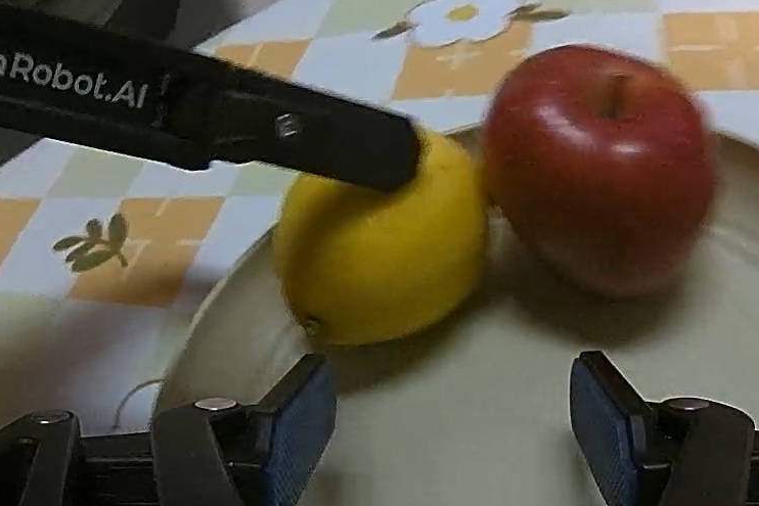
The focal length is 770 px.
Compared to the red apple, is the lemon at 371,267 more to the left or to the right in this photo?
left
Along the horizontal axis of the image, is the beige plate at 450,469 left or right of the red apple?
left
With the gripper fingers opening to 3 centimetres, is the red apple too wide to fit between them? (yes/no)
yes
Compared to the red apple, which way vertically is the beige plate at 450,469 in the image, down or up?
down
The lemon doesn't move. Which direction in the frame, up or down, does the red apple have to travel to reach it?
down
